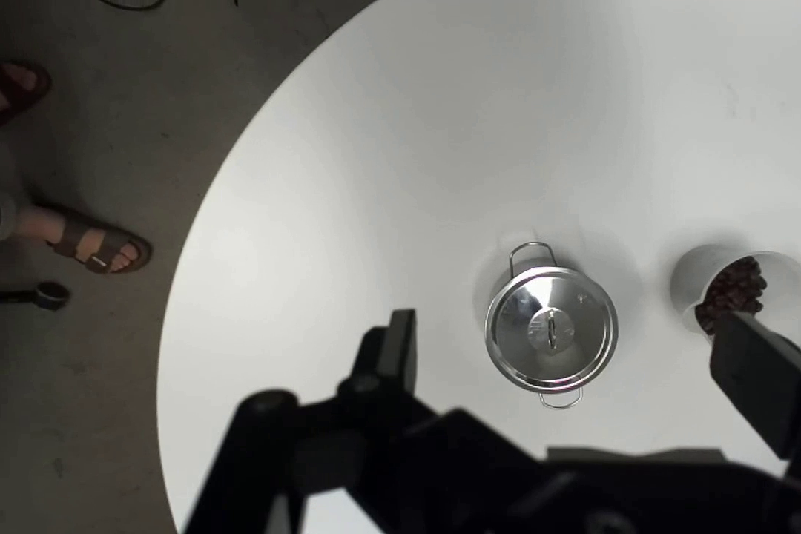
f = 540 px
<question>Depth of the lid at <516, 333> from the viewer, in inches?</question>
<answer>Approx. 16.6 inches.</answer>
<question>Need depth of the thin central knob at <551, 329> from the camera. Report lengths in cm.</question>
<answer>Approx. 41.9 centimetres.</answer>
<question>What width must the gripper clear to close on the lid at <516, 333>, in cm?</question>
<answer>Approx. 10.1 centimetres.</answer>
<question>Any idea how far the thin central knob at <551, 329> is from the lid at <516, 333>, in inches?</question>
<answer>Approx. 1.1 inches.</answer>
